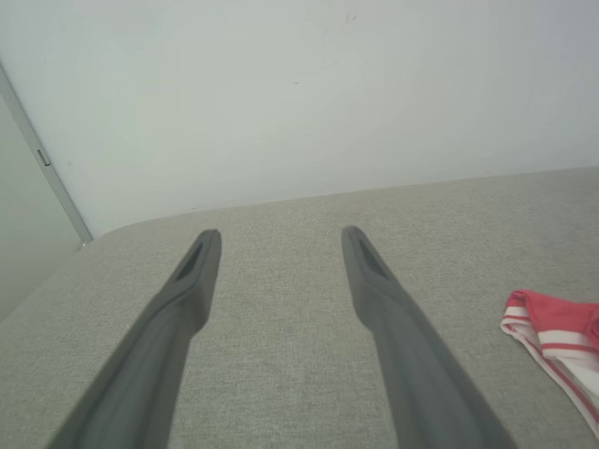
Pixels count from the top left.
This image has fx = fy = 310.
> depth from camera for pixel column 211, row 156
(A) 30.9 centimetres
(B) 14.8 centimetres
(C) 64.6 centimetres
C
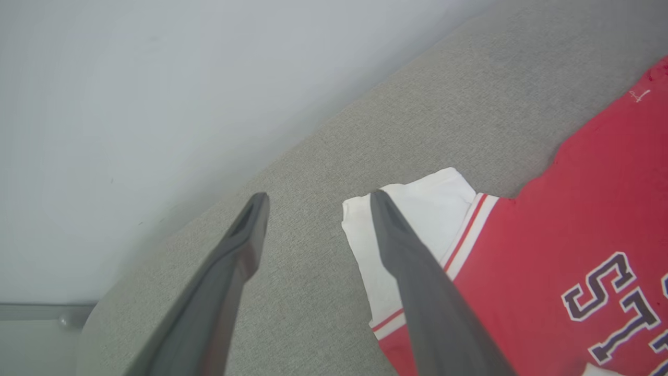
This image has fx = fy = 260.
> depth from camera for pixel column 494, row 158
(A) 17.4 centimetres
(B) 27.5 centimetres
B
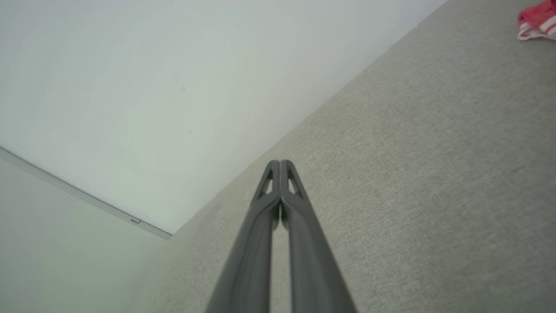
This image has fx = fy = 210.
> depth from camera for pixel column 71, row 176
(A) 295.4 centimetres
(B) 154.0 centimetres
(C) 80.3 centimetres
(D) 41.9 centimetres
C
